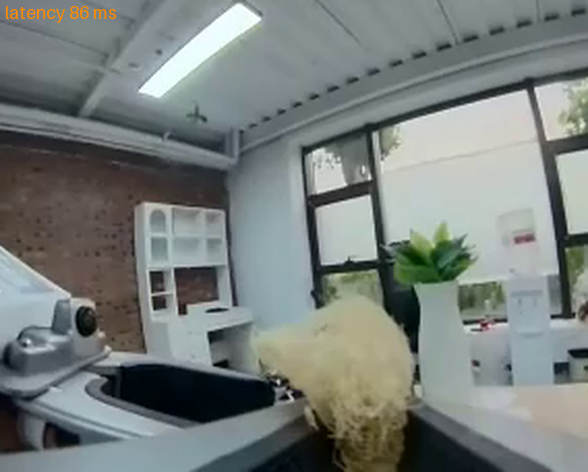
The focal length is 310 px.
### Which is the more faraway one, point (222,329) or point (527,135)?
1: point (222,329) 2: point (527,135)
1

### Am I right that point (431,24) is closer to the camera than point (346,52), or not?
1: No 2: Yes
2

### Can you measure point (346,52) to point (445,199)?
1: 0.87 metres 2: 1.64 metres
2

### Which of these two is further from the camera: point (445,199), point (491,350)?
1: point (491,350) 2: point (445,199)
2

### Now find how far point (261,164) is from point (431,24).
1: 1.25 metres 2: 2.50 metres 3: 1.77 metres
2

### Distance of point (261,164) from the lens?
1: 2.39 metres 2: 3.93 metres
2

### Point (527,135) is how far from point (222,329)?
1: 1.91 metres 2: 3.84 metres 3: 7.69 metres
2

